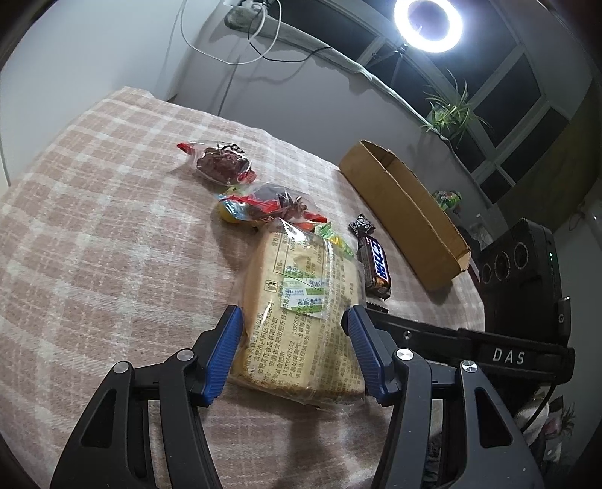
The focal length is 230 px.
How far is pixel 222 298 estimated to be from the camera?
0.138 metres

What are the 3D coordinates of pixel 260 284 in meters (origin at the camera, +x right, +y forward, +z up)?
(-0.019, 0.124, -0.019)

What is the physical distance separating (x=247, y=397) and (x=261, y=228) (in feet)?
0.372

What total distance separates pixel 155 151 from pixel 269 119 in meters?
0.557

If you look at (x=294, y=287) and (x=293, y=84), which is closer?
(x=294, y=287)

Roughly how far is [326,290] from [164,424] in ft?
0.381

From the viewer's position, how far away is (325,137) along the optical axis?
703mm

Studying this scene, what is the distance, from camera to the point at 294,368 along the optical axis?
0.105 m

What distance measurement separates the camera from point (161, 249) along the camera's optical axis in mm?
133

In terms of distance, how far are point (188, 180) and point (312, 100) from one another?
0.589m

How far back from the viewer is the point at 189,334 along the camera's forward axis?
0.115 metres

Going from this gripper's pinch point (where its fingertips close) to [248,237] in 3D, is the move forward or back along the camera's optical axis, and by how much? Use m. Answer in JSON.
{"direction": "forward", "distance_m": 0.051}

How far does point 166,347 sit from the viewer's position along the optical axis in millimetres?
103

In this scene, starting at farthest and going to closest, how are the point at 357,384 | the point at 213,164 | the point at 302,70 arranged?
the point at 302,70 → the point at 213,164 → the point at 357,384

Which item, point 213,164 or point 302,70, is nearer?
point 213,164

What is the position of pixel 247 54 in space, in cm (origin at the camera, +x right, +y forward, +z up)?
(-13.6, 46.0, 54.2)

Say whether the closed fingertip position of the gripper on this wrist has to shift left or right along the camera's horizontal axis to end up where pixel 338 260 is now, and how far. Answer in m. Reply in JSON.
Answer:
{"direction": "right", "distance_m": 0.029}

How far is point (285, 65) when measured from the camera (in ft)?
1.640

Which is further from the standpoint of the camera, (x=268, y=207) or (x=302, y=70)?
(x=302, y=70)

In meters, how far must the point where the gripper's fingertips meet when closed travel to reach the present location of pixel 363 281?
0.068

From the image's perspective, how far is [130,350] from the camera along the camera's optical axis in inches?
3.55

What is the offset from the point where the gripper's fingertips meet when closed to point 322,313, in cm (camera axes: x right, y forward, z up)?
(1.5, 0.0, -0.2)

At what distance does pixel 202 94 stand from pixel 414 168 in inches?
32.38

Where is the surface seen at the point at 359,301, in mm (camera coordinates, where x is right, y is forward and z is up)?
(44, 156, -36)

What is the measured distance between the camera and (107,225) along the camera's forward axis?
11.8 centimetres

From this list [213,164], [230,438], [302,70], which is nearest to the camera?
[230,438]

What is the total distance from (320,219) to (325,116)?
1.983ft
